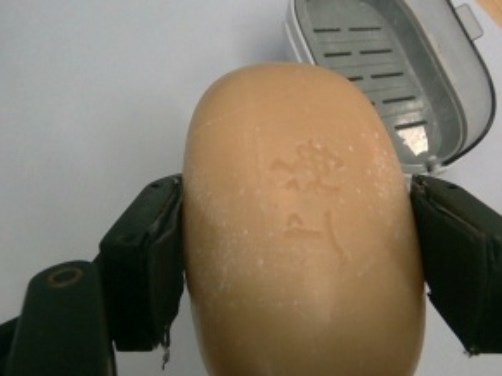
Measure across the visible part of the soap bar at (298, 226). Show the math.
Real size ≈ 5.2 cm
Opposite edges: (184, 226), (412, 226)
Size in the image = 412 − 184 = 228 px
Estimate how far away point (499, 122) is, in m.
0.249
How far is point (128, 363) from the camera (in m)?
0.188
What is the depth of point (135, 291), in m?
0.070
